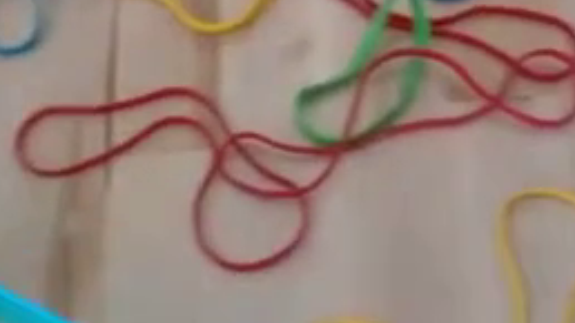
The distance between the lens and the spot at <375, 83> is 290 millimeters.
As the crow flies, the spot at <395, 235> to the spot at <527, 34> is 102 millimeters.
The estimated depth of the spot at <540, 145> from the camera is 273 millimeters.
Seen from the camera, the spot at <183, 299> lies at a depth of 255 millimeters.
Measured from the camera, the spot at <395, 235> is 261 millimeters away.
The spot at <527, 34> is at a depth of 296 millimeters.
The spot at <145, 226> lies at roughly 270 millimeters from the camera.
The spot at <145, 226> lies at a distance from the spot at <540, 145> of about 151 millimeters.
